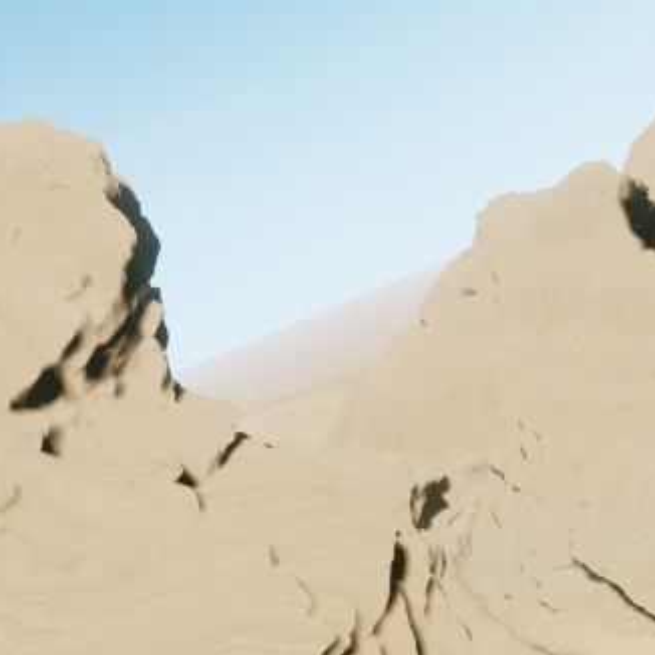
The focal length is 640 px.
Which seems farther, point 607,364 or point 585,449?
point 607,364

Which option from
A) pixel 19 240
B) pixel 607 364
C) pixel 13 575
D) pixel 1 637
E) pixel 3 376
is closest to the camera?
pixel 1 637

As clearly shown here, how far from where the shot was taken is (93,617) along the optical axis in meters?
26.0

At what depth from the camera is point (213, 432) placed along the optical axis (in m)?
34.3

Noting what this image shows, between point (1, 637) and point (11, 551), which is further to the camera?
point (11, 551)

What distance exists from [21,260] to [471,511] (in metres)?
48.6

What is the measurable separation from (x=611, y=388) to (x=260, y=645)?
38516 mm

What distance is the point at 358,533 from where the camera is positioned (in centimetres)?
2996

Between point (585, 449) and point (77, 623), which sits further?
point (585, 449)

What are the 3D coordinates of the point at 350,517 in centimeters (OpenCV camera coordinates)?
(119, 934, 3071)

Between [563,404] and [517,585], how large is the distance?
15.0 meters

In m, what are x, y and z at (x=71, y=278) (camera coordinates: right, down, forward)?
(-12.20, -2.20, 32.23)

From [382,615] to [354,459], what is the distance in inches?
1260

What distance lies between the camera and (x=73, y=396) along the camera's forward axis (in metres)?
31.7

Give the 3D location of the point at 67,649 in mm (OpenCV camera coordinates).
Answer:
(-9897, 12461, 24712)

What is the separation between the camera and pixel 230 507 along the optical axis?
3120cm

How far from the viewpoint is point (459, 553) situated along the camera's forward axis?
58292mm

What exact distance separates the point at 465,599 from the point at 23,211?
42069 millimetres

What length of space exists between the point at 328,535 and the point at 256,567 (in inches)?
165

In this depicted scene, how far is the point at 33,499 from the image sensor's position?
28153 mm

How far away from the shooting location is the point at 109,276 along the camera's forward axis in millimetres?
33520

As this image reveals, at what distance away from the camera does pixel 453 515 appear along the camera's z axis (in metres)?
62.7

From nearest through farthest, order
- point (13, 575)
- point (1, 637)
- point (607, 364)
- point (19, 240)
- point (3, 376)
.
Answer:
point (1, 637) < point (13, 575) < point (3, 376) < point (19, 240) < point (607, 364)
